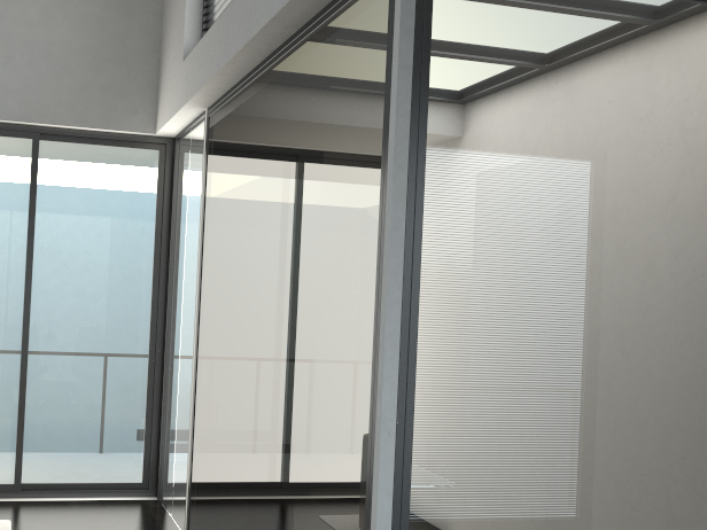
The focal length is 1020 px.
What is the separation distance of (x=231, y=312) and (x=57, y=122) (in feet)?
8.90

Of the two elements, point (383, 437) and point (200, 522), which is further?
point (200, 522)

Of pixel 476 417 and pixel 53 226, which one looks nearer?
pixel 476 417

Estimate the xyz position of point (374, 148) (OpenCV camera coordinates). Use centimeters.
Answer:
(7, -39, 339)

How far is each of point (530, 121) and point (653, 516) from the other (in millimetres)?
1400

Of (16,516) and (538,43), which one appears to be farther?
(16,516)

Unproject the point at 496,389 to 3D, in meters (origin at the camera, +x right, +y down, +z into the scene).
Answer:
(0.46, 0.40, 3.31)

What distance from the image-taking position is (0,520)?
648 cm

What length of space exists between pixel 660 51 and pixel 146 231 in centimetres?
483

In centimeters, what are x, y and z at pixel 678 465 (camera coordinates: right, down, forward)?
(111, 68, 353)

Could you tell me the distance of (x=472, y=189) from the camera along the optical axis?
3.29 m

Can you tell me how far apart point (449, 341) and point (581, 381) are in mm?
495

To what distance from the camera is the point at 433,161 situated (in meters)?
3.25

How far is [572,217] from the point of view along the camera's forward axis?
341cm

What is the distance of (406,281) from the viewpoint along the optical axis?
3.21 meters

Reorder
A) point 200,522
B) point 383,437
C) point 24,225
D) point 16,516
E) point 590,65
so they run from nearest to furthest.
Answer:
point 383,437 → point 590,65 → point 200,522 → point 16,516 → point 24,225

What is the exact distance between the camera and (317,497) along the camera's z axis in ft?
12.4

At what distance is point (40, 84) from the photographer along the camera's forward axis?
7.22 metres

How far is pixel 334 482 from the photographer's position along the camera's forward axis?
359 centimetres

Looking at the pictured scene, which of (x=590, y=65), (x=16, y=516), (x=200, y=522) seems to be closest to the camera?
(x=590, y=65)

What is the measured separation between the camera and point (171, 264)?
7.48 metres

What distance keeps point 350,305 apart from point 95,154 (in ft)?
14.6

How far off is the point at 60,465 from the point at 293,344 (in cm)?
385
